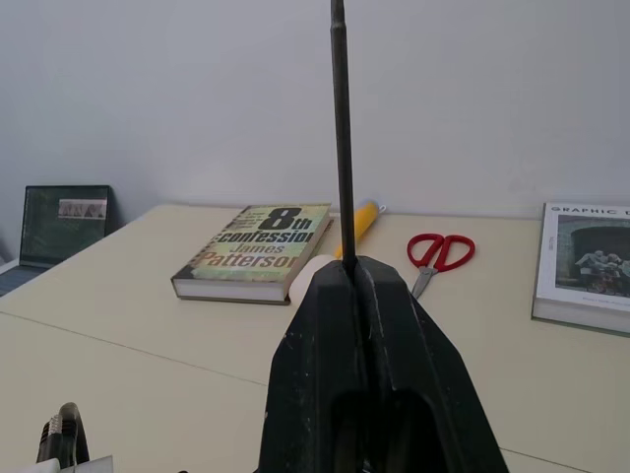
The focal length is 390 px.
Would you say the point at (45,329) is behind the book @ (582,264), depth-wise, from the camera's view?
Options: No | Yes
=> Yes
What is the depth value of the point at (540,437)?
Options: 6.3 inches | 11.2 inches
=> 11.2 inches
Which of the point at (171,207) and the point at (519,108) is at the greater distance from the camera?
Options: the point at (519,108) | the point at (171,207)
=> the point at (171,207)
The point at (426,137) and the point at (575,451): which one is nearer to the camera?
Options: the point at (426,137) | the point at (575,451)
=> the point at (575,451)
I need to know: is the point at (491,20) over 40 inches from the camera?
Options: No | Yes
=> No
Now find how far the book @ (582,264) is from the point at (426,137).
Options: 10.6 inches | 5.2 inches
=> 10.6 inches
